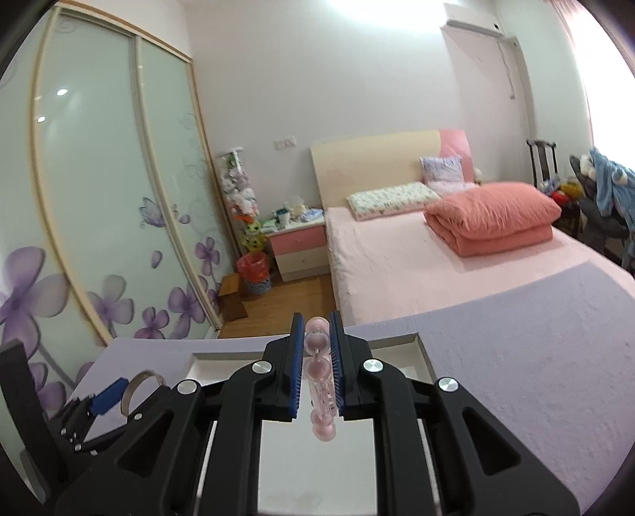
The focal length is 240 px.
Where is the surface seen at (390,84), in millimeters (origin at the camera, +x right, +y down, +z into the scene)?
(654, -1547, 1717)

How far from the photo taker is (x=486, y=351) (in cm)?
24.7

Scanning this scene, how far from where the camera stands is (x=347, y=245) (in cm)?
140.4

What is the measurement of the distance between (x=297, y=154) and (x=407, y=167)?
97.7cm

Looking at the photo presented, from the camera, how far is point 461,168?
184.3 cm

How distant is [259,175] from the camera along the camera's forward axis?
205.8 cm

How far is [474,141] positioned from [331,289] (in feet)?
6.675

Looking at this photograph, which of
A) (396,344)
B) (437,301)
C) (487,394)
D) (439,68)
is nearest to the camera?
(487,394)

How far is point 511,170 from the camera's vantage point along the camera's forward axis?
1.963 m

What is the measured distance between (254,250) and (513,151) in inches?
116.84

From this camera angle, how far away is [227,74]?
65.19 inches

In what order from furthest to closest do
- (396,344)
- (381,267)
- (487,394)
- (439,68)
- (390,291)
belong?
(439,68) → (381,267) → (390,291) → (396,344) → (487,394)

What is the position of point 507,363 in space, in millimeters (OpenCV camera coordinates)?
(238, 131, 216)

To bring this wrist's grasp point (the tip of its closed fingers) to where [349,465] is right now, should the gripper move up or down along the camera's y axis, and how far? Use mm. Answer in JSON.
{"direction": "down", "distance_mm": 163}

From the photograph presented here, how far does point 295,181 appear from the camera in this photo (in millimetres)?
2090

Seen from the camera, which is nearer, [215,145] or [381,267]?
[381,267]

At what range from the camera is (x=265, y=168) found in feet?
6.681

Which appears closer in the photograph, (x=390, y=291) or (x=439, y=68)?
(x=390, y=291)

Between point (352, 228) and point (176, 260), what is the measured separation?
3.810ft

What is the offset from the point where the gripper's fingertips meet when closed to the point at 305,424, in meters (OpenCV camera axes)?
(-0.014, 0.148, 0.097)

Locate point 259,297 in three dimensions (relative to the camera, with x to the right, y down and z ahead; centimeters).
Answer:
(-46.7, 31.8, 193.8)

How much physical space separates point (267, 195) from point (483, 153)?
7.295ft

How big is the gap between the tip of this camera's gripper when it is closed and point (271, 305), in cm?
173.8

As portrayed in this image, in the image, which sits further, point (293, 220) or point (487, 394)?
point (293, 220)

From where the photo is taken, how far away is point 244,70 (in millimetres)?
1651

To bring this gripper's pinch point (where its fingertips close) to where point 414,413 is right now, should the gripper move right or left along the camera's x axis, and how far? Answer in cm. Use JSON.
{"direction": "right", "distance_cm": 2.4}

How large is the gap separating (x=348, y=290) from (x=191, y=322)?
1026 mm
